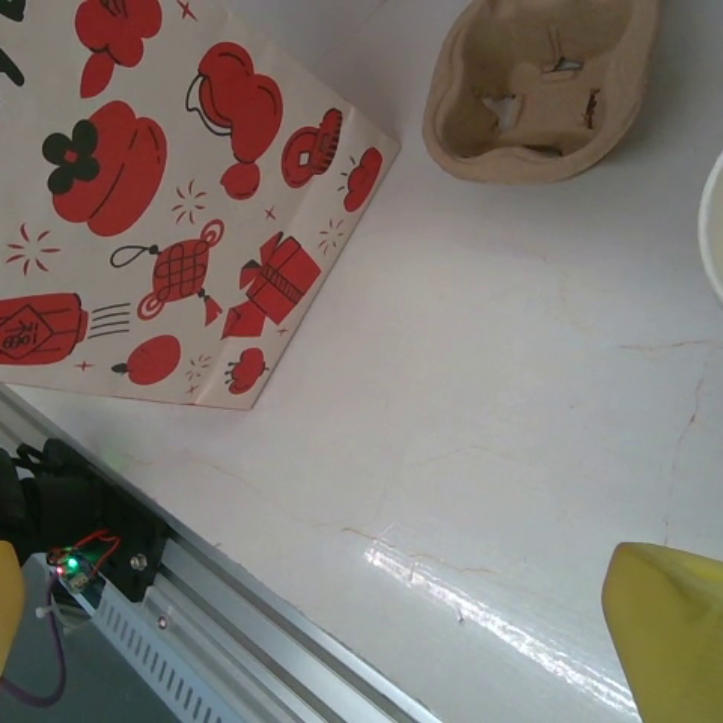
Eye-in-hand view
> distance left right from fingers to the bag at (118,195) in millimetres?
87 left
> Robot, how far forward along the tool axis is the bag at (118,195) from your fingertips in millimetres? Digits only.
200
